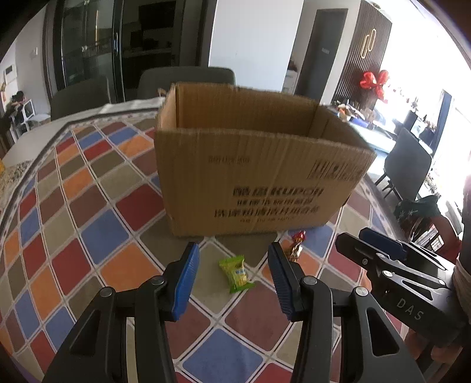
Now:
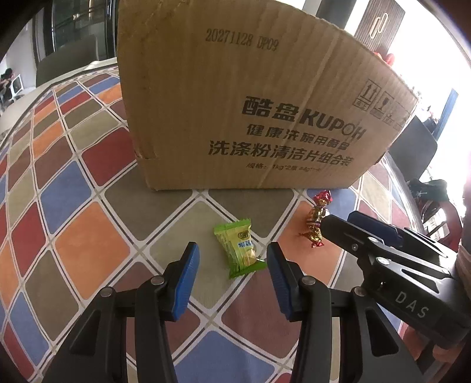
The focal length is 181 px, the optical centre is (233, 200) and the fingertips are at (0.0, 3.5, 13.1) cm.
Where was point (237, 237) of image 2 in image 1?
[234, 267]
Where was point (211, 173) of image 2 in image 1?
[217, 226]
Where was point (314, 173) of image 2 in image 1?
[290, 220]
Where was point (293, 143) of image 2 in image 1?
[268, 206]
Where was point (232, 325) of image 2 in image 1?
[232, 325]
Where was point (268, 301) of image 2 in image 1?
[256, 310]
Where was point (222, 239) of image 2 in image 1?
[224, 268]
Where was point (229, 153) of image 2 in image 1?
[227, 216]
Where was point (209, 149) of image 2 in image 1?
[214, 214]
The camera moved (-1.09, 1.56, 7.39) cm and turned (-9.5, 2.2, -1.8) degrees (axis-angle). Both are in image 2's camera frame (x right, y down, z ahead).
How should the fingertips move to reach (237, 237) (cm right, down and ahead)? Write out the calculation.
In image 1: (234, 267)
Lens distortion: small
With the camera's turn undone = (234, 267) rotated by (9.5, -2.2, 1.8) degrees = (226, 234)
Disparity in x = 226 - 237 = -11 px
Pixels from centre = 226 - 233 = -7 px
Depth = (focal length · move right - pixels from centre · move ahead) / disparity = (181 · (-1.09) - (-7) · 7.39) / (-11) = (-197.29 - (-51.73)) / (-11) = -145.56 / (-11) = 13.2 cm
Right of the camera = (x - centre x) · depth / focal length = (237 - 233) · 13.2 / 181 = 0.3 cm
Down from the camera = (y - centre y) · depth / focal length = (237 - 200) · 13.2 / 181 = 2.7 cm
Offset = (right, down, depth) - fingertips = (0.3, 2.7, 13.2) - (0.0, 3.5, 13.1) = (0.3, -0.8, 0.1) cm
If I closed now, would that point be between the fingertips? yes
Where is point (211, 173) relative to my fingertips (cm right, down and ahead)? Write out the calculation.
In image 1: (217, 226)
Lens distortion: small
With the camera's turn undone = (217, 226) rotated by (9.5, -2.2, 1.8) degrees = (210, 195)
Disparity in y = 195 - 173 = 22 px
Pixels from centre = 195 - 200 = -5 px
Depth = (focal length · move down - pixels from centre · move ahead) / disparity = (181 · 1.56 - (-5) · 7.39) / 22 = (282.36 - (-36.95)) / 22 = 319.31 / 22 = 14.5 cm
Right of the camera = (x - centre x) · depth / focal length = (211 - 233) · 14.5 / 181 = -1.8 cm
Down from the camera = (y - centre y) · depth / focal length = (173 - 200) · 14.5 / 181 = -2.2 cm
Offset = (right, down, depth) - fingertips = (-1.8, -2.2, 14.5) - (0.0, 3.5, 13.1) = (-1.8, -5.7, 1.4) cm
If I closed now, would that point be between the fingertips? no
